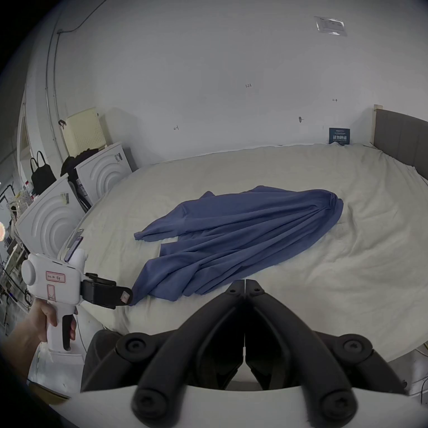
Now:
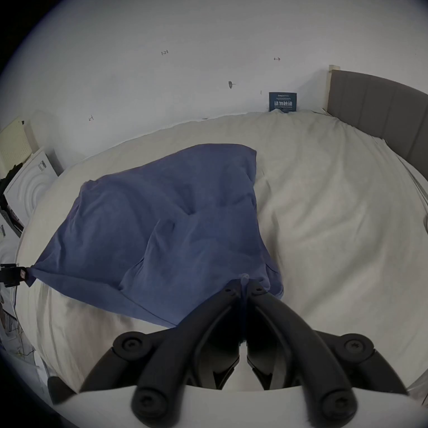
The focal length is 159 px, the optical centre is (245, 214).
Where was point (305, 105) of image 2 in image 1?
[356, 139]
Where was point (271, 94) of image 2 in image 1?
[330, 129]
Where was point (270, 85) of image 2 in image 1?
[329, 121]
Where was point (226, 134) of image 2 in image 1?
[305, 159]
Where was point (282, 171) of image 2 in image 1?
[350, 185]
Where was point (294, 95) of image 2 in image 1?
[348, 130]
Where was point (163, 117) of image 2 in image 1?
[244, 140]
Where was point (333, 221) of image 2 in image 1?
[379, 211]
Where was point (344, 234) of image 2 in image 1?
[385, 217]
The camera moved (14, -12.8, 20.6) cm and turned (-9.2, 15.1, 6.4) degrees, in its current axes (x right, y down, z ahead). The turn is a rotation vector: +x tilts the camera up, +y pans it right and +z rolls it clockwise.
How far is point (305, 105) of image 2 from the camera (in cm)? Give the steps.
Match in image 1: (356, 139)
Lens distortion: too large to triangulate
Depth by eye ≈ 81.6 cm
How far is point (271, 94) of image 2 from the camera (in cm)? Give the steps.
Match in image 1: (330, 129)
Lens distortion: too large to triangulate
Depth by eye ≈ 75.8 cm
